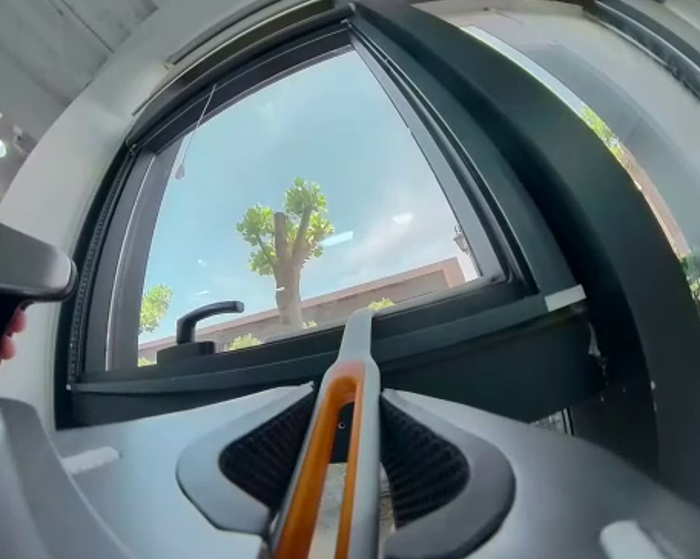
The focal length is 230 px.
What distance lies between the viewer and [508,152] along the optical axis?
0.164 m

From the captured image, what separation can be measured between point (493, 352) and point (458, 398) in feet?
0.132

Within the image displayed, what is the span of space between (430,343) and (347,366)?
0.230 ft

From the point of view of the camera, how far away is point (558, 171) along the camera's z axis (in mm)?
129

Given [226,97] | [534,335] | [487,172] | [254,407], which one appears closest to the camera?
[254,407]

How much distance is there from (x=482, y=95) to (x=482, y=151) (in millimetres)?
65

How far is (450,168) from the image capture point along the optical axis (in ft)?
0.728

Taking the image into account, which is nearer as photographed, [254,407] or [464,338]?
[254,407]

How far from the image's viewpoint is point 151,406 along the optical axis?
21.6 cm

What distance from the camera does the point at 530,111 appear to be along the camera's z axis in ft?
0.479

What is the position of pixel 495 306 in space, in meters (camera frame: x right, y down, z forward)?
(0.110, 0.021, 0.159)

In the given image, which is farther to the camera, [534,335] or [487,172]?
[487,172]

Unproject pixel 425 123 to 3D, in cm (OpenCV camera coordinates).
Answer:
(9.3, -19.2, 24.5)

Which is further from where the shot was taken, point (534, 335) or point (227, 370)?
point (227, 370)

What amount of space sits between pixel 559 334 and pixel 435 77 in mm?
311

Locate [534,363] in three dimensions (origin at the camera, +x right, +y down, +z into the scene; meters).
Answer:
(0.129, 0.059, 0.132)

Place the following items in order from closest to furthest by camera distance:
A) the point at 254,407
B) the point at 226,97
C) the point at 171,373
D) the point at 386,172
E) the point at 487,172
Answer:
the point at 254,407
the point at 487,172
the point at 171,373
the point at 386,172
the point at 226,97

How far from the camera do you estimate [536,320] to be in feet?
0.439

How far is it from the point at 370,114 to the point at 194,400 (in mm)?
494

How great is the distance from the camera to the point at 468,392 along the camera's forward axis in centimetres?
14.2

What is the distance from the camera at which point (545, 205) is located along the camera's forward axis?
143mm

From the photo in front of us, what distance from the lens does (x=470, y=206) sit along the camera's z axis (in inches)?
8.01

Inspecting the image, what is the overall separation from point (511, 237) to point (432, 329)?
9.7 cm
